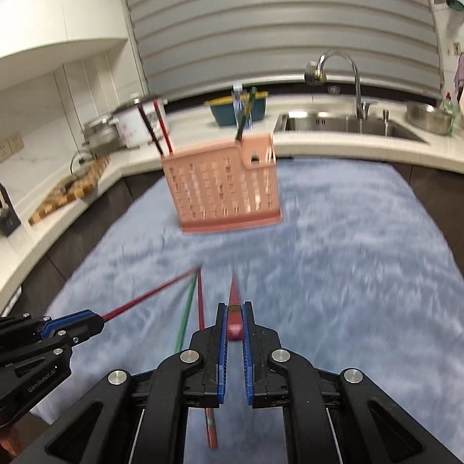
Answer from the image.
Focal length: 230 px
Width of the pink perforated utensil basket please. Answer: 178 millimeters
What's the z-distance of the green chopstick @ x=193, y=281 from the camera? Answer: 331 millimeters
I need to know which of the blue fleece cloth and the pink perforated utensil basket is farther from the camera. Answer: the pink perforated utensil basket
